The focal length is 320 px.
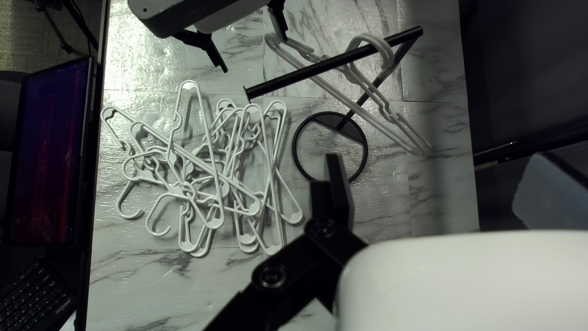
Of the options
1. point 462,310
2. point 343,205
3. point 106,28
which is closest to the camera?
point 462,310

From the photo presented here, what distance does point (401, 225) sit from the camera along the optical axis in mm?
676

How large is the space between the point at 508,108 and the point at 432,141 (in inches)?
8.89

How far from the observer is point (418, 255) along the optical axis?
73 mm

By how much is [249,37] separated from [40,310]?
2.504 feet

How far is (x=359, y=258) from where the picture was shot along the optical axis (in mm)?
77

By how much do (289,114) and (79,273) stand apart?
0.534m

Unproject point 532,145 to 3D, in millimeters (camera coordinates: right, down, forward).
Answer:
(512, -42, 696)

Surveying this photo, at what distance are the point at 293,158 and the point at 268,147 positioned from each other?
0.178ft

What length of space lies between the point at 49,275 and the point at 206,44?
68.6 centimetres

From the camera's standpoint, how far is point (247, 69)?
684 millimetres

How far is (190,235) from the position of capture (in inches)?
24.21

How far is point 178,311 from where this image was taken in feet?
1.939

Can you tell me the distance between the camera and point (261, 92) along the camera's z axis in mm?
326

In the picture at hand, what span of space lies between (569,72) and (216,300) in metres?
0.803

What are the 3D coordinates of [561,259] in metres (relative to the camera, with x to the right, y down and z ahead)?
(0.058, 0.020, 0.070)

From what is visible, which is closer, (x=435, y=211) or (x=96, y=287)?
(x=96, y=287)

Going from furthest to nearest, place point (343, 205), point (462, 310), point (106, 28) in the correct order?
point (106, 28)
point (343, 205)
point (462, 310)

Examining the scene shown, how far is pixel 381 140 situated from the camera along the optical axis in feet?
2.301

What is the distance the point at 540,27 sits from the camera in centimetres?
68.8

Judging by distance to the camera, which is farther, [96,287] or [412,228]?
[412,228]

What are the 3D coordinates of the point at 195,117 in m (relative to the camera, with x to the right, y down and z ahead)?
(-0.197, -0.096, 0.653)

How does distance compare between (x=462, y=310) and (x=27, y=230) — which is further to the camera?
(x=27, y=230)
